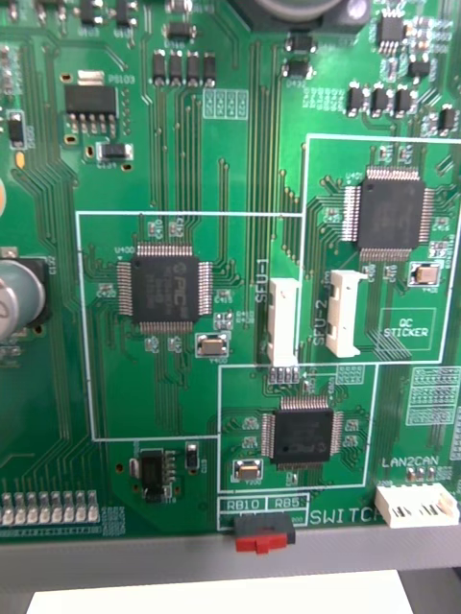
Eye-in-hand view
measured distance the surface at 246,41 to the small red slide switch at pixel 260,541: 7.5 cm
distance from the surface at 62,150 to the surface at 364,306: 5.0 cm
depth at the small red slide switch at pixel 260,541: 6.1 cm
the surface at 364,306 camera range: 5.9 cm
